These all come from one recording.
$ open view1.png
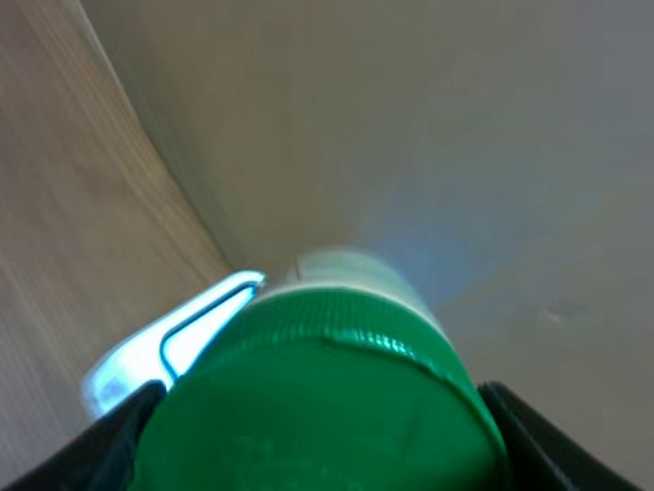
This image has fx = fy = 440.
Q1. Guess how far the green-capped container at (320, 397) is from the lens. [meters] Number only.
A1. 0.067

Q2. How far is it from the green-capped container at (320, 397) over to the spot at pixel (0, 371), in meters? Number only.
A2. 0.304

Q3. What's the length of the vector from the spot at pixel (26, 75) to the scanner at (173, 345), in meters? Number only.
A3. 0.324

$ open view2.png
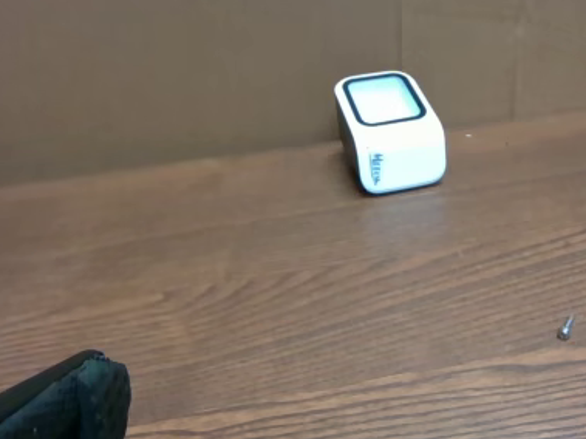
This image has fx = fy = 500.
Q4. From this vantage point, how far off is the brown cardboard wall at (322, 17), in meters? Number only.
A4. 0.556

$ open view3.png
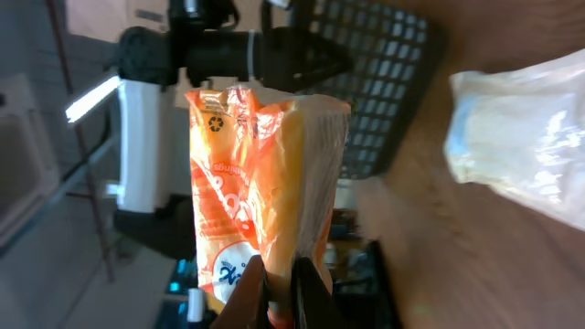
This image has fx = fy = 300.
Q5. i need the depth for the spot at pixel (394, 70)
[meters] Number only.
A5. 0.521

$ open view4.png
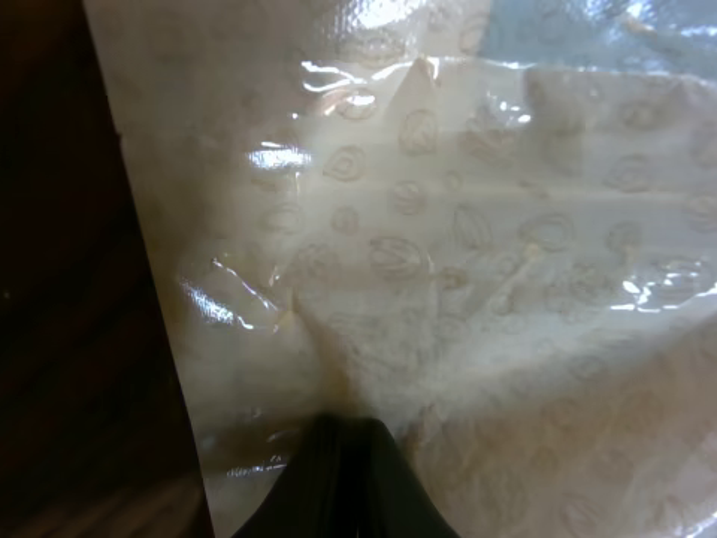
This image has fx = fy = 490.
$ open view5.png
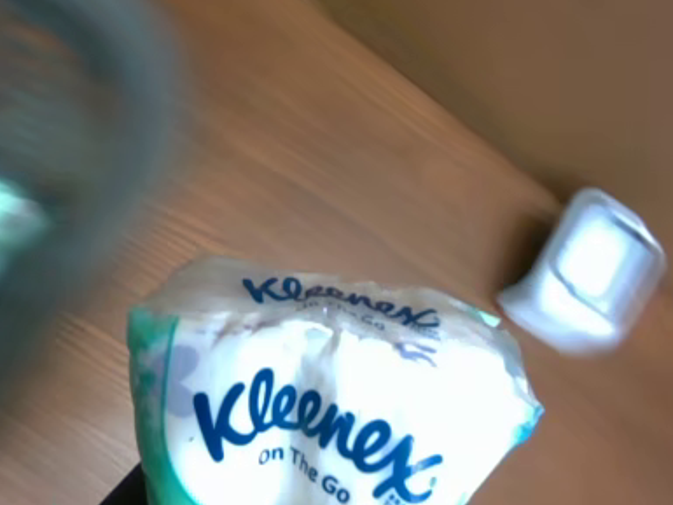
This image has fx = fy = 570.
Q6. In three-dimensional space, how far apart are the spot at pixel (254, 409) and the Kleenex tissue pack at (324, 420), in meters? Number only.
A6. 0.008

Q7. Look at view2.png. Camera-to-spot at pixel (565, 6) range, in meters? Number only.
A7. 0.550

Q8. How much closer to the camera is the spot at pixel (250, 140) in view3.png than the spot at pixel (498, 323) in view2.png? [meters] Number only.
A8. 0.244

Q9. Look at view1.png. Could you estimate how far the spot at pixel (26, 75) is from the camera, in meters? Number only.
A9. 0.422

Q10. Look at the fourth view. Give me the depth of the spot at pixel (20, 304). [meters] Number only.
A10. 0.066

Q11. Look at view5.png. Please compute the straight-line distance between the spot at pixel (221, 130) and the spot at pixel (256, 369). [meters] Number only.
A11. 0.477

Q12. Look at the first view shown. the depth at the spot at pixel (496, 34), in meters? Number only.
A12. 0.232

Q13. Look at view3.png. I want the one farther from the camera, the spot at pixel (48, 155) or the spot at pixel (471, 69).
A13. spot at pixel (48, 155)

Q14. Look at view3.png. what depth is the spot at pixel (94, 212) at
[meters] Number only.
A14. 3.968

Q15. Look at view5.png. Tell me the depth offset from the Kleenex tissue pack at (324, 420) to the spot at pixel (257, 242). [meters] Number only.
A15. 0.441

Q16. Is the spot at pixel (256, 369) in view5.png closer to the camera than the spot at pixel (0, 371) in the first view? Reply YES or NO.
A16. YES.

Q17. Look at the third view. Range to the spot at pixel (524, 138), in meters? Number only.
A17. 0.293

